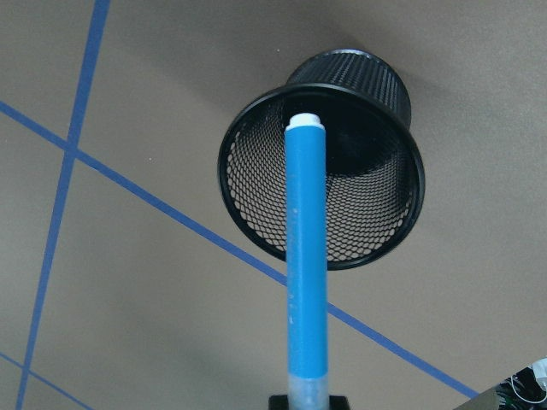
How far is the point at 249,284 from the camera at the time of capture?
35.1cm

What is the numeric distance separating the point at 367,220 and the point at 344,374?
0.226 metres

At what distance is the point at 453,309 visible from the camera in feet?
0.994

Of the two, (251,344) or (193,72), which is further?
(251,344)

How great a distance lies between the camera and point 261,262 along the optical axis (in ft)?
1.095

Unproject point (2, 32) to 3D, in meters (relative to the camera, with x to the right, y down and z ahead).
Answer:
(-0.202, -0.128, 0.291)

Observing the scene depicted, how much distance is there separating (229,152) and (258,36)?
0.104 meters

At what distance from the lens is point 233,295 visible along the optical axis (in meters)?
0.362

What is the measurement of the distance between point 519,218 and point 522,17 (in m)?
0.121

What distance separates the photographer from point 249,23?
240mm

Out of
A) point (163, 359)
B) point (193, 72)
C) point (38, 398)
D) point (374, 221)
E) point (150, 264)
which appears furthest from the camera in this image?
point (38, 398)

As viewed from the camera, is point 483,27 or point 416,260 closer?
point 483,27

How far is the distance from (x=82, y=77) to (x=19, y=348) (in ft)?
1.403

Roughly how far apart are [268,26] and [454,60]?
0.109 meters

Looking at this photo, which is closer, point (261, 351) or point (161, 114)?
point (161, 114)

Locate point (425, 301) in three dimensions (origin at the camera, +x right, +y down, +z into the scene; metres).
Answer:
(0.118, 0.077, 0.307)

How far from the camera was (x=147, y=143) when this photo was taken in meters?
0.305

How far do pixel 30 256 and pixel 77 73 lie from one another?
0.755 feet

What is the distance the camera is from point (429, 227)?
0.901 feet

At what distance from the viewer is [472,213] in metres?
0.261

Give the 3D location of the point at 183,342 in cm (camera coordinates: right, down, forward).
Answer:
(-9.6, 14.9, 42.1)

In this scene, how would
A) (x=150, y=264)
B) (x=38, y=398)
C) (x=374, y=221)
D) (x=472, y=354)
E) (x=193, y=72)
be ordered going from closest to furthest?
(x=374, y=221) → (x=193, y=72) → (x=472, y=354) → (x=150, y=264) → (x=38, y=398)

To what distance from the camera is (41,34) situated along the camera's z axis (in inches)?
11.15
